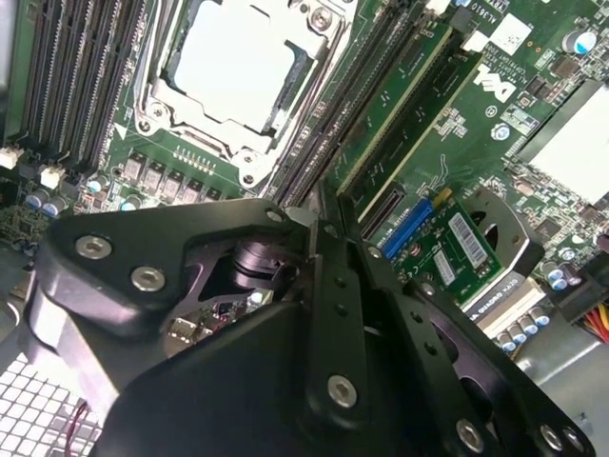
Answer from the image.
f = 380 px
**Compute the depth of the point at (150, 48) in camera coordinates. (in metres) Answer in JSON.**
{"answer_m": 0.161}

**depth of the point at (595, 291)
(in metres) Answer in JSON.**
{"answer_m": 0.201}

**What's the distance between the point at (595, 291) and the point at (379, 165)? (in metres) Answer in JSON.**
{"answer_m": 0.141}

